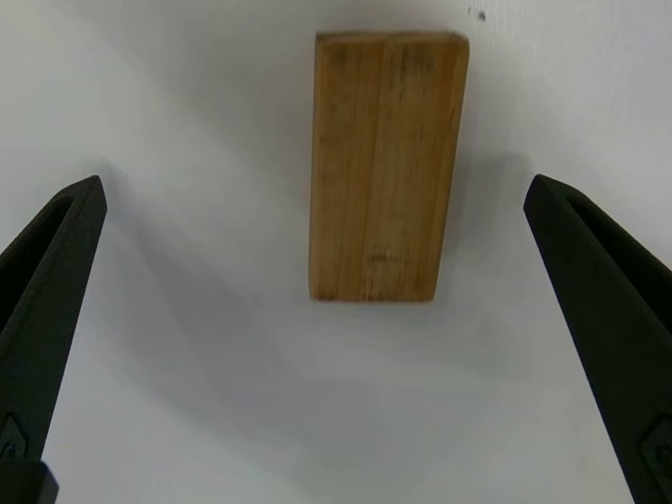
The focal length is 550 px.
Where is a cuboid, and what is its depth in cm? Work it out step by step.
Location: (383, 163)
Edge pixels: (311, 164), (453, 168)
Size in the image = √((453 - 311)² + (168 - 164)²) = 142 px
Actual size ≈ 3.2 cm
Distance from the camera = focal length · actual size / size in the image = 550 · 3.2 / 142 = 12.4 cm
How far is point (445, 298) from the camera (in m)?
0.160
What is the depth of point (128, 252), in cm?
15.5
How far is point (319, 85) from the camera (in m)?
0.118
